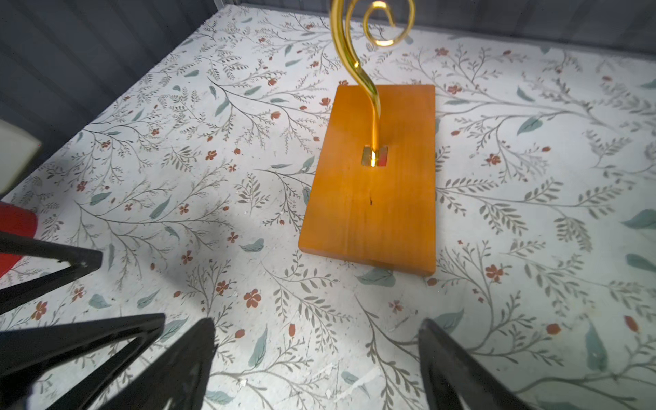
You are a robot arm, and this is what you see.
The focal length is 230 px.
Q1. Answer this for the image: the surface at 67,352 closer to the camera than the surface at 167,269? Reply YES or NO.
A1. YES

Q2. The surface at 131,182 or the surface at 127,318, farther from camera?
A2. the surface at 131,182

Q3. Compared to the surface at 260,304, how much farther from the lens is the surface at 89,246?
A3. roughly 2.8 inches

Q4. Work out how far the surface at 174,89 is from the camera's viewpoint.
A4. roughly 16.8 inches

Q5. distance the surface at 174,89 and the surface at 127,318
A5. roughly 16.6 inches

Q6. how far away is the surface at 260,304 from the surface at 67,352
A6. roughly 5.4 inches

